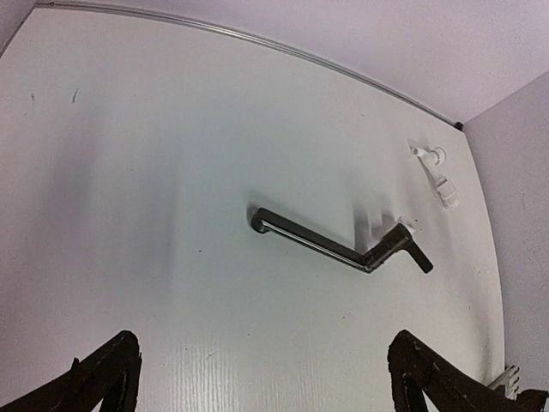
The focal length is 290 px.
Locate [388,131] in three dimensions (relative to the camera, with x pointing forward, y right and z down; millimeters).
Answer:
(546, 245, -140)

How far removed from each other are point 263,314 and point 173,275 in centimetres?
11.4

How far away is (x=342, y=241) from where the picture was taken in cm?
40.6

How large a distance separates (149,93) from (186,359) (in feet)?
1.104

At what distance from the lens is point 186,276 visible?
30.5 cm

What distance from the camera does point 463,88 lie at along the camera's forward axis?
24.51 inches

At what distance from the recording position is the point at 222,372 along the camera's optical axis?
28.3cm

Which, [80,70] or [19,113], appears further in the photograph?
[80,70]

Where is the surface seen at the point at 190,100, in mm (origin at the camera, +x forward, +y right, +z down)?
(381, -107, -139)

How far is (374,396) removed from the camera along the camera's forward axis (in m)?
0.341

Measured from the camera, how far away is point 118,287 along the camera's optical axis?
27.2 centimetres

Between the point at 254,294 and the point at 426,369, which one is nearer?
the point at 426,369

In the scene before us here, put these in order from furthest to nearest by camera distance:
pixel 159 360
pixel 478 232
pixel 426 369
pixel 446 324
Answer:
pixel 478 232 > pixel 446 324 > pixel 159 360 > pixel 426 369

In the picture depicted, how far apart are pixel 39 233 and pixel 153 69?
27.3cm

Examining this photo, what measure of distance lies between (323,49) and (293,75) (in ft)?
0.428

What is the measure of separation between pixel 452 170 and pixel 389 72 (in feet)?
0.932

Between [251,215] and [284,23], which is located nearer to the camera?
[251,215]

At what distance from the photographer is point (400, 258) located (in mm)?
444

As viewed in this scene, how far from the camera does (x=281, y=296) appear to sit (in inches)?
13.50

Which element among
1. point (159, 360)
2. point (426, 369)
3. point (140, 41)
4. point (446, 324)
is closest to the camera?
point (426, 369)

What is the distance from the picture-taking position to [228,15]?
18.02 inches

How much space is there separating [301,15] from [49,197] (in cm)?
50.1

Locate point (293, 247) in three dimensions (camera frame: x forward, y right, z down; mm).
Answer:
(372, 34, 60)
